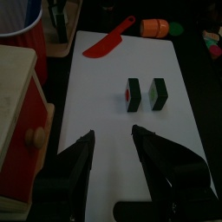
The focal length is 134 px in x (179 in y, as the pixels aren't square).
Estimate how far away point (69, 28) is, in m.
0.345
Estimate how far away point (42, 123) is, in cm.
22.3
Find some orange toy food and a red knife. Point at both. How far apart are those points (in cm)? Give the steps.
Orange toy food: pixel (156, 29), depth ≈ 34.7 cm
Red knife: pixel (108, 39), depth ≈ 34.1 cm
Gap in the image plane ≈ 12.7 cm
Depth gap = 34.7 - 34.1 = 0.6 cm
Straight-line distance = √(gap in the image plane² + depth gap²) = √(12.7² + 0.6²) = 12.7 cm
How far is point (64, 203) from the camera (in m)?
0.069
